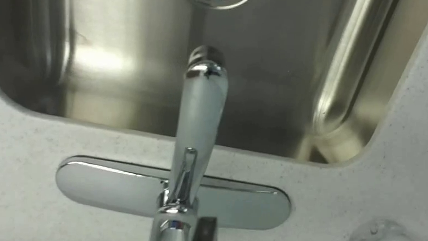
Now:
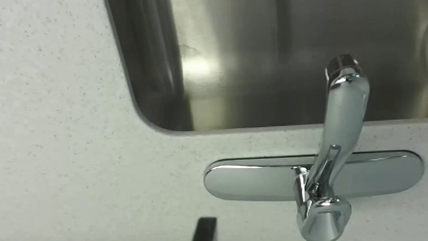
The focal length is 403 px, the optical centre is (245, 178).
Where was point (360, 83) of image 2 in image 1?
[220, 79]
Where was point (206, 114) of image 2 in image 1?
[82, 108]
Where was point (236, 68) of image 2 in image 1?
[127, 70]
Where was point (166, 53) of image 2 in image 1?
[48, 31]
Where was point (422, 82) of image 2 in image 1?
[305, 131]
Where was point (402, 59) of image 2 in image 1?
[292, 105]
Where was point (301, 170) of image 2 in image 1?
[167, 183]
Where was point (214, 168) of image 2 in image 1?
[70, 162]
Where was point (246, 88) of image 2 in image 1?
[134, 94]
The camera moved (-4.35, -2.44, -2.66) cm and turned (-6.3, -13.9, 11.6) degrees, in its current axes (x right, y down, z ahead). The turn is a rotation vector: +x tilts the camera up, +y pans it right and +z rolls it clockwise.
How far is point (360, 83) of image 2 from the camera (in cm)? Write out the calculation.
In image 1: (220, 79)
Lens distortion: small
With the camera's turn undone = (220, 79) rotated by (6.3, 13.9, -11.6) degrees = (294, 27)
Shift in x = 294 − 360 = -66 px
Pixels from centre = 294 − 245 = 49 px
Depth = (focal length × move right − pixels from centre × move ahead) / shift = (403 × (-4.35) − 49 × (-2.66)) / (-66) = (-1753.05 − (-130.34)) / (-66) = -1622.71 / (-66) = 24.6 cm
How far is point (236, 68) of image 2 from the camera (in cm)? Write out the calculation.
In image 1: (127, 70)
Lens distortion: small
With the camera's turn undone = (127, 70) rotated by (6.3, 13.9, -11.6) degrees = (202, 44)
Shift in x = 202 − 236 = -34 px
Pixels from centre = 202 − 245 = -43 px
Depth = (focal length × move right − pixels from centre × move ahead) / shift = (403 × (-4.35) − (-43) × (-2.66)) / (-34) = (-1753.05 − 114.38) / (-34) = -1867.43 / (-34) = 54.9 cm
